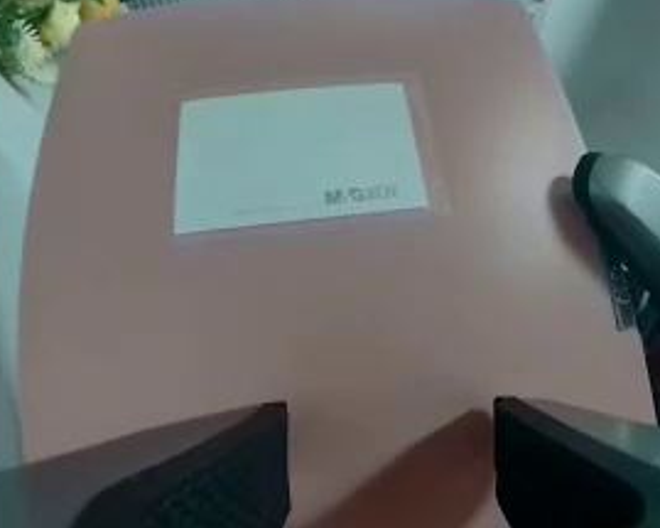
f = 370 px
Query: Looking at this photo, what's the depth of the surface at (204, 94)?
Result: about 12.1 centimeters
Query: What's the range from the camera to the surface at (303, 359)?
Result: about 10.6 centimeters
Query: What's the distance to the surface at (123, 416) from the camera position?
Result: about 10.7 centimeters
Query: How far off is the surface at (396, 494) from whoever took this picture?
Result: about 9.8 centimeters
